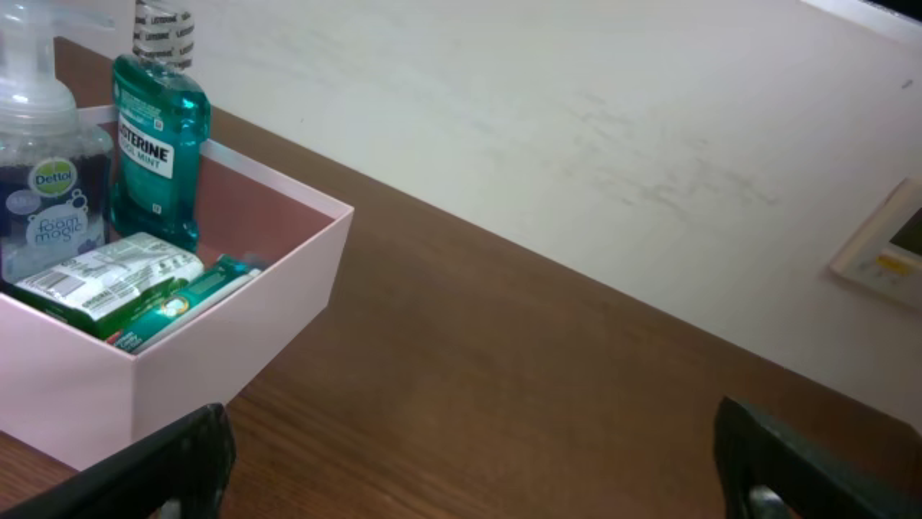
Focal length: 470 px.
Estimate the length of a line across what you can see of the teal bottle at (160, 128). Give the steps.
True size ≈ 12.2 cm
Edges: (159, 236), (161, 62)
Apparent size = √((161 − 159)² + (236 − 62)²) = 174 px
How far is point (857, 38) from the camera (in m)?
0.462
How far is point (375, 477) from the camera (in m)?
0.270
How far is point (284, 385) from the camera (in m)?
0.301
